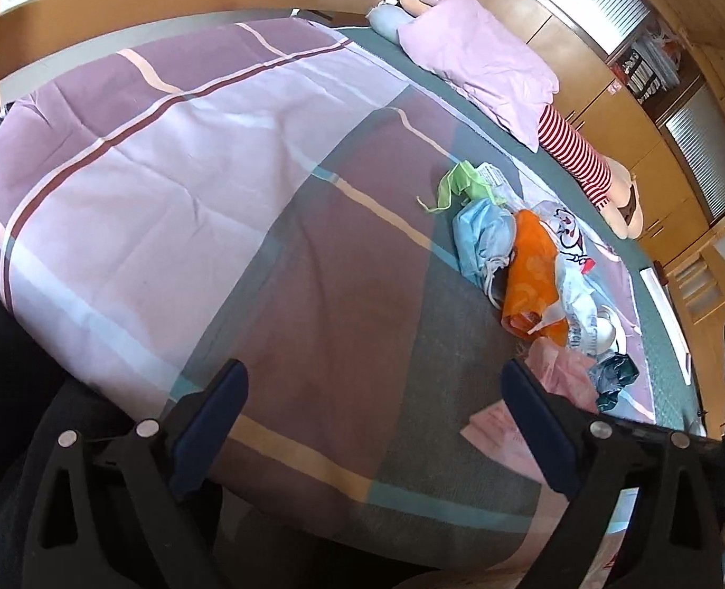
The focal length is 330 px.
Which is nearer to us in this shot, the surface at (485, 155) or the surface at (552, 47)? -> The surface at (485, 155)
Camera-to-surface at (328, 32) range, in millimeters? A rough figure will do. Write numbers in words. -> Four hundred seventy-six millimetres
How much distance separates the camera from the surface at (275, 454), in millimeters? A rough figure will do. Write numbers in words. -> One hundred forty-eight millimetres
Checking: how far is the surface at (271, 293) from my camera right now, in millimeters? A rough figure will do. Write numbers in words. -> One hundred eighty-three millimetres
Depth comparison between the surface at (288, 82) and the surface at (633, 395): which is farther? -> The surface at (633, 395)
